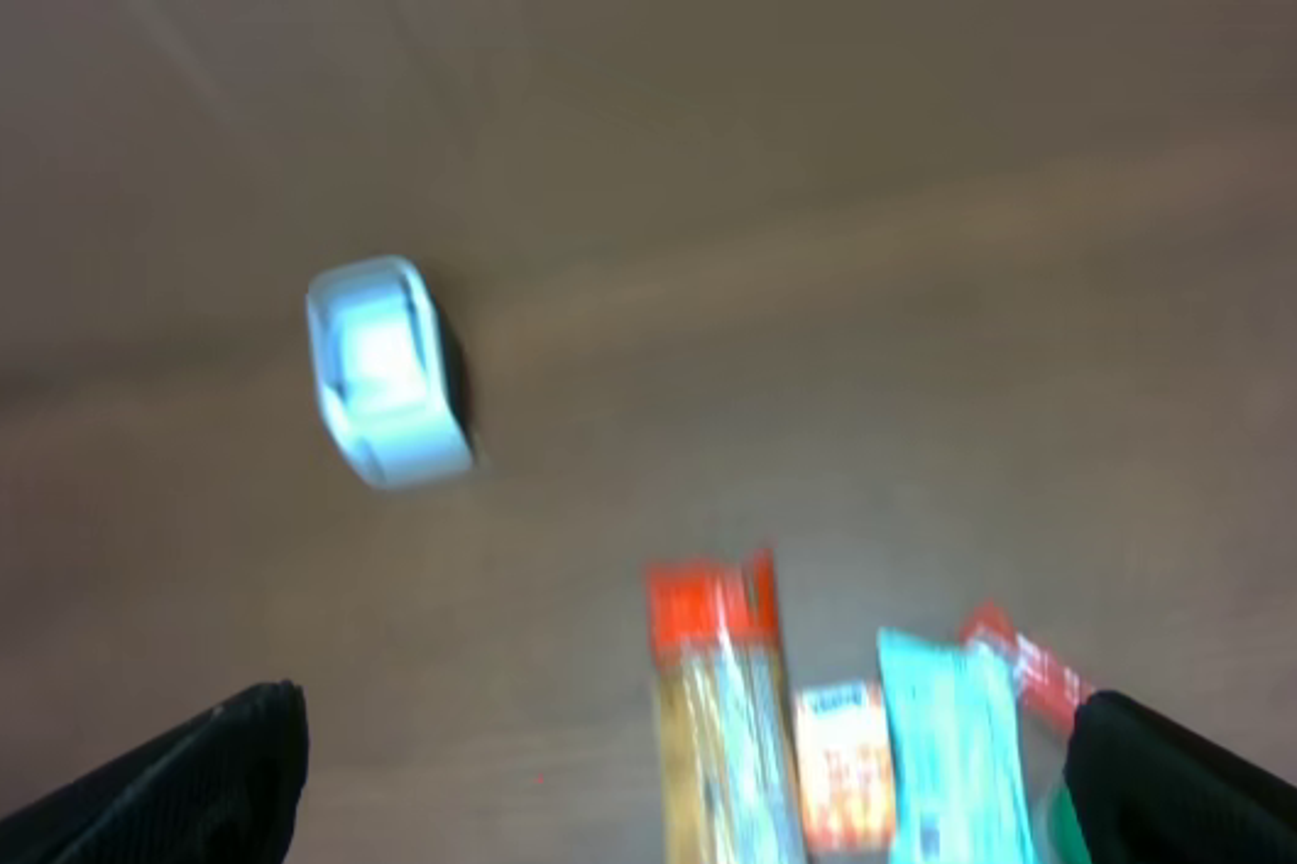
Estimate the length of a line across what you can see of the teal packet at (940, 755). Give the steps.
True size: about 6.6 cm
Opposite edges: (895, 758), (1019, 751)
Size in pixels = sqrt((1019 - 895)^2 + (758 - 751)^2) = 124 px
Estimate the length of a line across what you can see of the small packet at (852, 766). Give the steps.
True size: about 5.0 cm
Opposite edges: (798, 771), (888, 763)
Size in pixels = sqrt((888 - 798)^2 + (771 - 763)^2) = 90 px
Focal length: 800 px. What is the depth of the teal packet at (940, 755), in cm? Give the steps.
Distance from the camera = focal length * true size / size in pixels = 800 * 6.6 / 124 = 42.6 cm
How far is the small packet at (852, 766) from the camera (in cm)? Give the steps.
Distance from the camera = focal length * true size / size in pixels = 800 * 5.0 / 90 = 44.4 cm
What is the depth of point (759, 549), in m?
0.538
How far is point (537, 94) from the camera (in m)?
0.528
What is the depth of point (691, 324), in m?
0.645
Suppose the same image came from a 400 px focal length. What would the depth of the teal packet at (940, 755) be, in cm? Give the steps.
Distance from the camera = focal length * true size / size in pixels = 400 * 6.6 / 124 = 21.3 cm
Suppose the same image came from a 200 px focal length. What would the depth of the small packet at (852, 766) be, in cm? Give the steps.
Distance from the camera = focal length * true size / size in pixels = 200 * 5.0 / 90 = 11.1 cm
